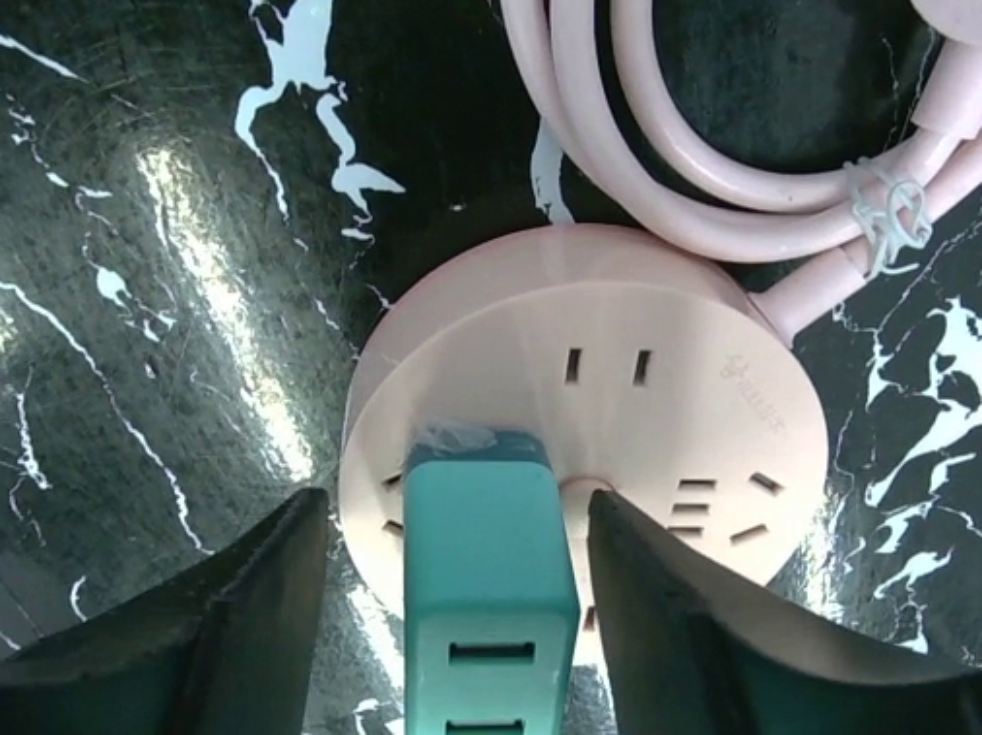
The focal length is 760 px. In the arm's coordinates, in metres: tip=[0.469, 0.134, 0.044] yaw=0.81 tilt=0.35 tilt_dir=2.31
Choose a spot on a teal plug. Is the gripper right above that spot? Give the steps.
Teal plug: at (490, 576)
Going straight down, the gripper lands at: (456, 508)
Offset right in the picture ≈ 0.005 m
Offset up in the picture ≈ 0.013 m (as if seen from straight overhead; perspective puts the point's pixel below the landing spot)
Picture right, in the arm's axes = (cos(yaw), sin(yaw)) = (cos(0.81), sin(0.81)) = (0.689, 0.724)
Picture up, in the arm's axes = (-sin(yaw), cos(yaw)) = (-0.724, 0.689)
Move = offset right * picture right + offset up * picture up = 0.005 * (0.689, 0.724) + 0.013 * (-0.724, 0.689) = (-0.006, 0.013) m
New position = tip + move = (0.469, 0.134) + (-0.006, 0.013) = (0.463, 0.147) m
Length of the move = sqrt((-0.006)^2 + 0.013^2) = 0.014 m
Lined up (within 0.02 m)? 0.014 < 0.02, so yes
